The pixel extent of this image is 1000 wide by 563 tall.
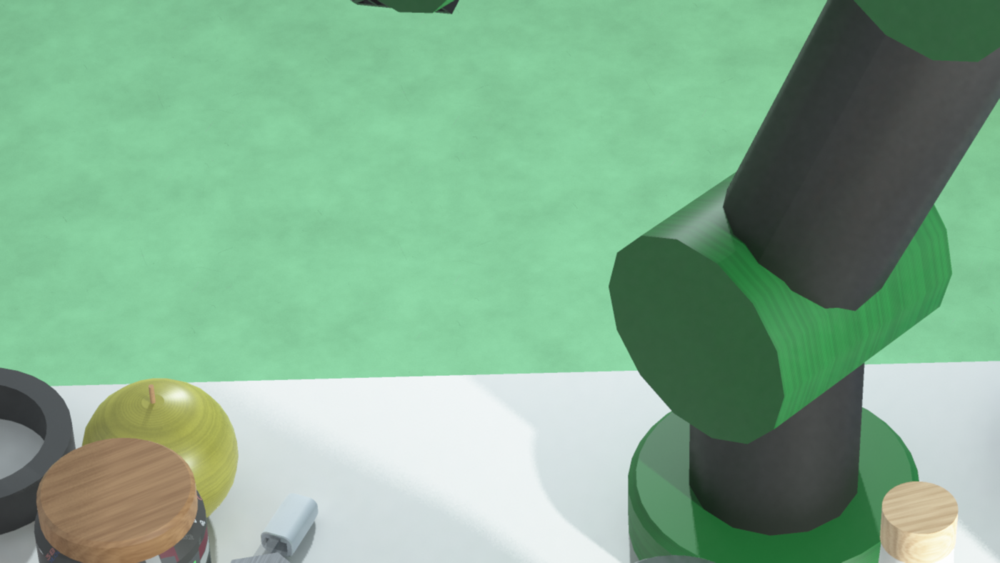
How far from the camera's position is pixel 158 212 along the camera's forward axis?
3.24 m

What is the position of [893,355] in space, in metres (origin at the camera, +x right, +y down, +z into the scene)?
(0.348, 0.065, 3.062)

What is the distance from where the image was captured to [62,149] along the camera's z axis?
3319 mm

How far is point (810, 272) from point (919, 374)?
278mm

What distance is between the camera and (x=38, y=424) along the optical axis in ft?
5.74

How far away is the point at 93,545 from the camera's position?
4.988ft

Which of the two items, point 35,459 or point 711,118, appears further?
point 711,118

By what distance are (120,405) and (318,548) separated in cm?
12.0

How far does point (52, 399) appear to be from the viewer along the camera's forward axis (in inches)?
68.51

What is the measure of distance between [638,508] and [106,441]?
10.34 inches

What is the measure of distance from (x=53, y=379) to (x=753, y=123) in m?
0.73

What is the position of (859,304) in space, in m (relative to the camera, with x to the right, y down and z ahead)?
(0.160, 0.010, 1.542)

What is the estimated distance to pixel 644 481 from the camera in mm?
1668

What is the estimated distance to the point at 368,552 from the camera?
1685 mm

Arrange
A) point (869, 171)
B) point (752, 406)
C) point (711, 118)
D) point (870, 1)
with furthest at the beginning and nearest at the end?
1. point (711, 118)
2. point (752, 406)
3. point (869, 171)
4. point (870, 1)

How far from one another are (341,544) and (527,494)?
0.316 feet

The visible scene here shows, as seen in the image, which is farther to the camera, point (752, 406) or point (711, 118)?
point (711, 118)

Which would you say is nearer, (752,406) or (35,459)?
(752,406)

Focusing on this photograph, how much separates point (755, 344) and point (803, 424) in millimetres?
83

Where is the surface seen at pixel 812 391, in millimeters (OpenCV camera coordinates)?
(140, 49, 1553)

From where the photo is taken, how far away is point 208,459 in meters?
1.66

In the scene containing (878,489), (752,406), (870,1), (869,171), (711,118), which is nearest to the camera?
(870,1)

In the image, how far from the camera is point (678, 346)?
61.82 inches
